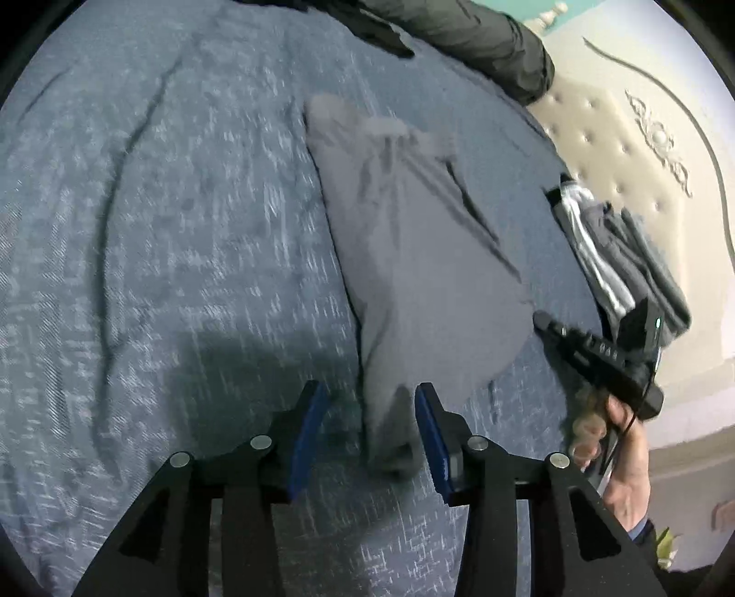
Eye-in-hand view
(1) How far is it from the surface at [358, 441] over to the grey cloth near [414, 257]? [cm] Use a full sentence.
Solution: distance from the surface at [358, 441] to the grey cloth near [414, 257] is roughly 12.3cm
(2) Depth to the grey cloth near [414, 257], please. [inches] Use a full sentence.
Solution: The range from the camera to the grey cloth near [414, 257] is 7.4in.
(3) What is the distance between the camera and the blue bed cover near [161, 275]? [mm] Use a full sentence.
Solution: The blue bed cover near [161, 275] has a depth from the camera of 99mm.
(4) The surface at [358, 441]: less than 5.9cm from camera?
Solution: No
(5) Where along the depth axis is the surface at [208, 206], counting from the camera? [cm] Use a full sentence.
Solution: From where the picture was taken, the surface at [208, 206] is about 11.7cm away.
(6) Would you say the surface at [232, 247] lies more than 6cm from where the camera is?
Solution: Yes
